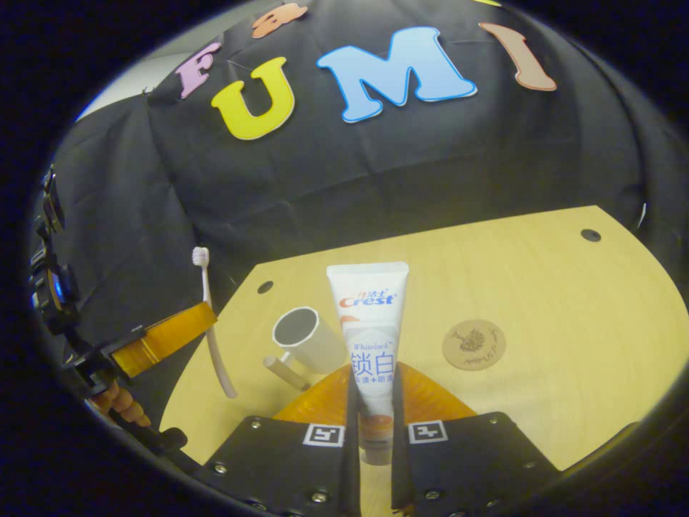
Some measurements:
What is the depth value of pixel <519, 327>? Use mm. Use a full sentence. Relative to the camera, pixel <519, 327> sits at a depth of 263 millimetres.
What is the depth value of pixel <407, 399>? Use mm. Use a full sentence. Relative to the camera, pixel <407, 399> sits at a depth of 85 millimetres.
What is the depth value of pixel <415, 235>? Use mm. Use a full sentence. Relative to the camera, pixel <415, 235> sits at a depth of 616 millimetres.
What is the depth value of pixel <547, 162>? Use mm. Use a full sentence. Relative to the camera, pixel <547, 162> sits at a depth of 358 millimetres.
